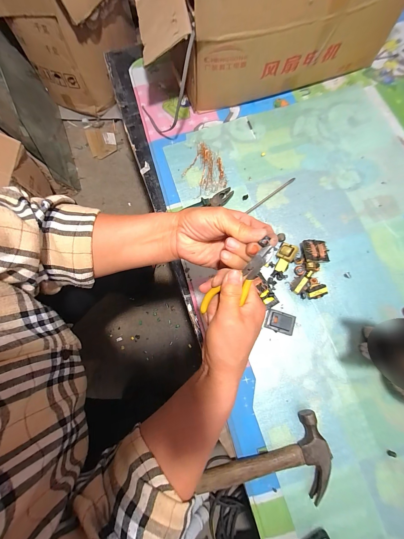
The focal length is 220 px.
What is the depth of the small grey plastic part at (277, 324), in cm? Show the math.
Edges: (265, 318), (294, 325)
Actual size ~ 6.2 cm
Apparent size = sqrt((294 - 265)**2 + (325 - 318)**2) = 30 px
Distance from the camera = focal length * actual size / apparent size = 220 * 6.2 / 30 = 45.5 cm
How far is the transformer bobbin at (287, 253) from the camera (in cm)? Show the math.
Edges: (279, 247), (296, 255)
Actual size ~ 4.3 cm
Apparent size = sqrt((296 - 279)**2 + (255 - 247)**2) = 19 px
Distance from the camera = focal length * actual size / apparent size = 220 * 4.3 / 19 = 49.8 cm
